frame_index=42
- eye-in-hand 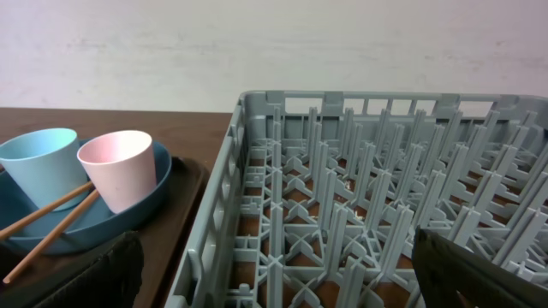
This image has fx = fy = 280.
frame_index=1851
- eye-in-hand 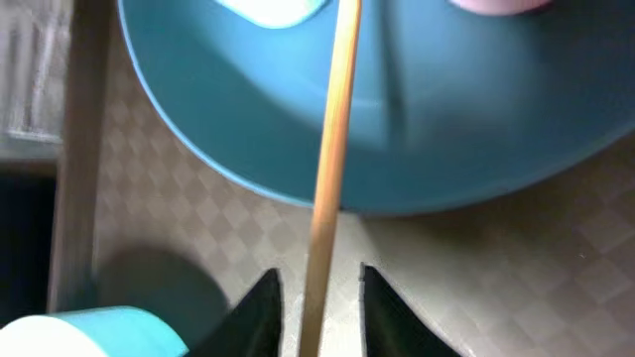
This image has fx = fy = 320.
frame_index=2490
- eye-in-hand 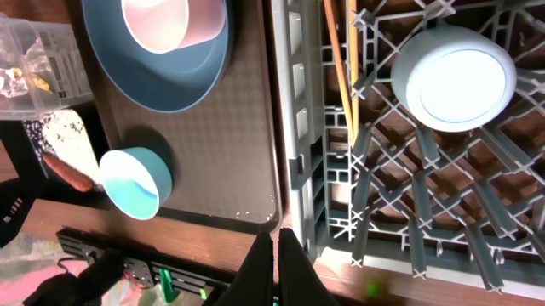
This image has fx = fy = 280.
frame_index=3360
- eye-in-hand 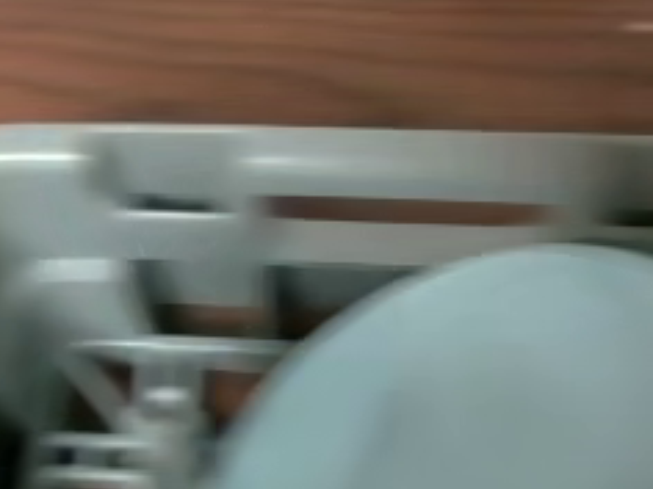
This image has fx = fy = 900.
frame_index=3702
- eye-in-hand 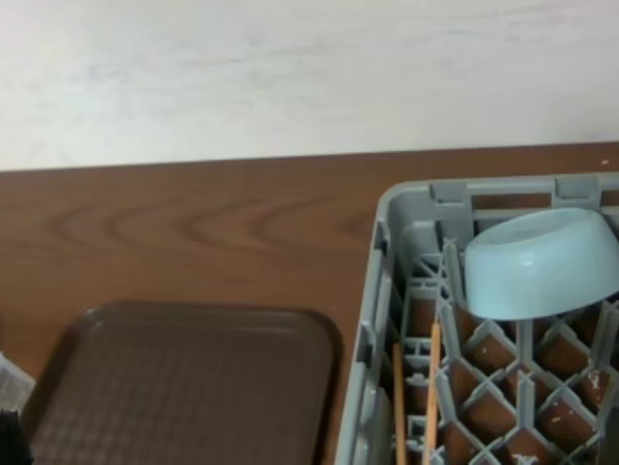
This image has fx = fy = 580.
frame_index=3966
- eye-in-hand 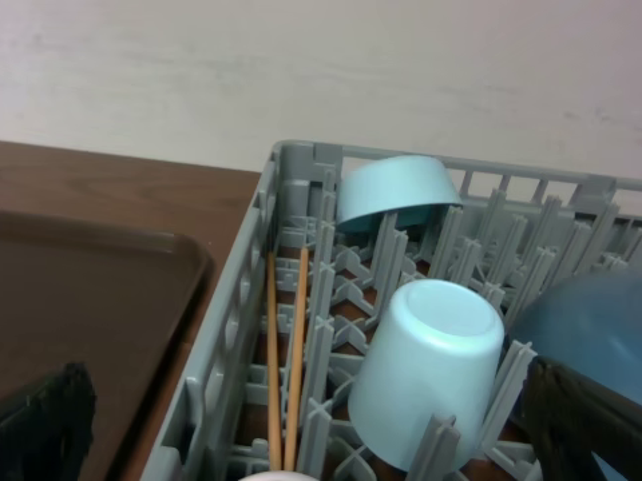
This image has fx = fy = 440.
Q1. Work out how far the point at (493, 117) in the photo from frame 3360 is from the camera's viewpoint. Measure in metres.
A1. Roughly 0.295 m.

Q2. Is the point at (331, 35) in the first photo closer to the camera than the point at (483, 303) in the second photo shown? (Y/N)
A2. N.

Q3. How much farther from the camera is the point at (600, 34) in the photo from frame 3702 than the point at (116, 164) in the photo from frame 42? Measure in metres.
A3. 0.208 m.

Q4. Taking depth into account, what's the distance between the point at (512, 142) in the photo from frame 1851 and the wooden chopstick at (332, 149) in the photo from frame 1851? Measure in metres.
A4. Roughly 0.056 m.

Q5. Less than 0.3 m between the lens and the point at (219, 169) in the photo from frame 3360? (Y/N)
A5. Y.

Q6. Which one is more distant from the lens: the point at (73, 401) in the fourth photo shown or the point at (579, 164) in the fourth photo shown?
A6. The point at (73, 401) in the fourth photo shown.

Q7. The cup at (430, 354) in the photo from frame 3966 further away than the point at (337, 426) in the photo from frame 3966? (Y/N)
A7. N.

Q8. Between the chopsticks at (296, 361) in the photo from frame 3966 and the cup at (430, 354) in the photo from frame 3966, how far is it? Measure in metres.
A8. Roughly 0.119 m.

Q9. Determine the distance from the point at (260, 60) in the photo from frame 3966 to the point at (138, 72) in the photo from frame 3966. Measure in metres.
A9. Roughly 0.166 m.

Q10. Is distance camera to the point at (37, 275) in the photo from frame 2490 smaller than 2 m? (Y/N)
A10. Y.

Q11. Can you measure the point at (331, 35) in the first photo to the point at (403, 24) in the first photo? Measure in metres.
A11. Roughly 0.131 m.

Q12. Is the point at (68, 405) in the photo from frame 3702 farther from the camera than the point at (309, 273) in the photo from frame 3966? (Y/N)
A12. Y.

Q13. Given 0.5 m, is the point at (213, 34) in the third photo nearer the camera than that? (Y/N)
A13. Y.

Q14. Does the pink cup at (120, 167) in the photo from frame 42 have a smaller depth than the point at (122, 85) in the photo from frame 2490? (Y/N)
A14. Y.

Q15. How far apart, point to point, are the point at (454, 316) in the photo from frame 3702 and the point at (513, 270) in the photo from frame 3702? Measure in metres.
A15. Roughly 0.088 m.

